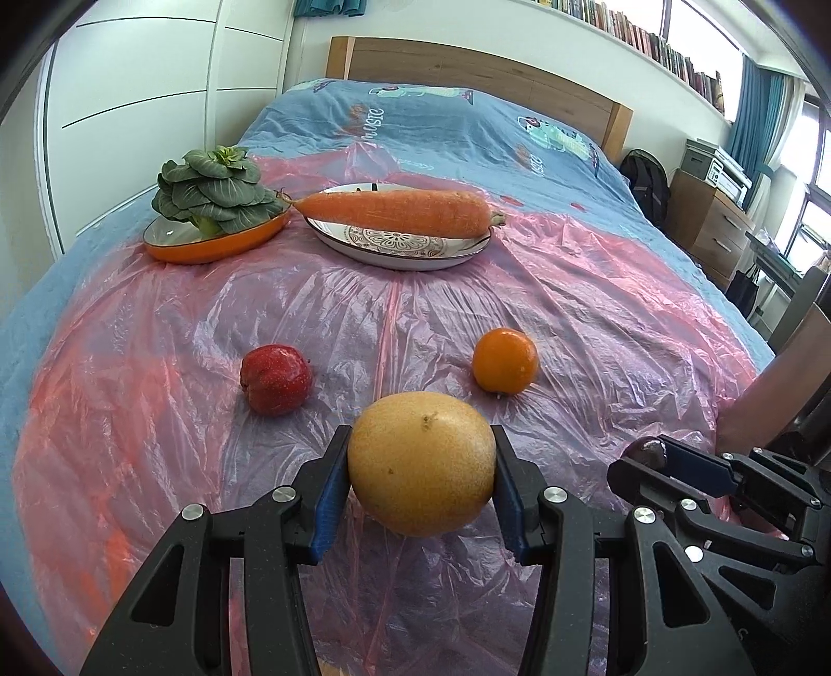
A grasp on the orange seen at <506, 362> requires a jaw opening of about 37 mm.
The camera's distance to the patterned oval plate comes out to 256 mm.
